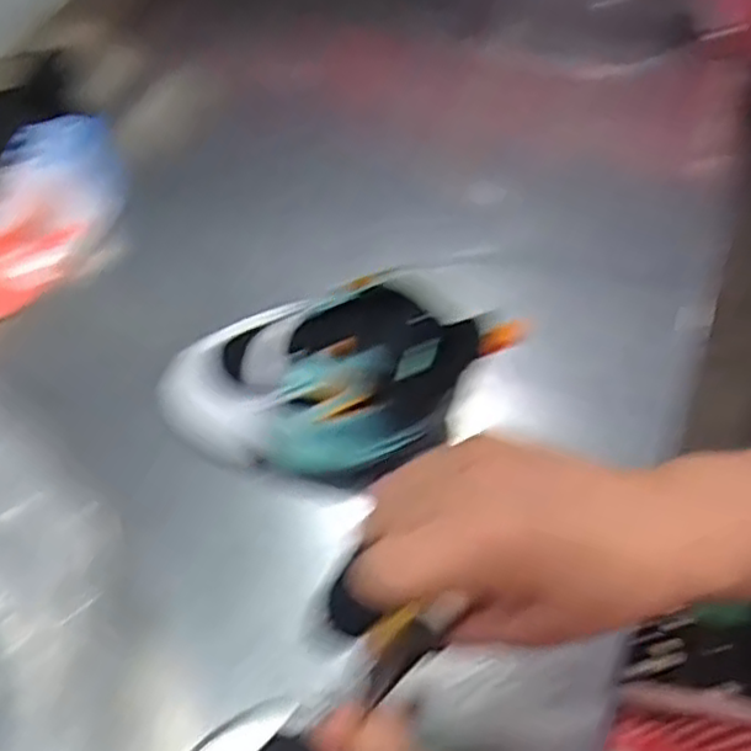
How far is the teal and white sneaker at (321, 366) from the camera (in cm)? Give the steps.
Edge pixels: (183, 437), (524, 325)
Real size across the view ~ 20.1 cm
Size in pixels = sqrt((524 - 183)**2 + (437 - 325)**2) = 359 px
Focal length ~ 820 px
Depth = focal length * real size / size in pixels = 820 * 20.1 / 359 = 45.9 cm
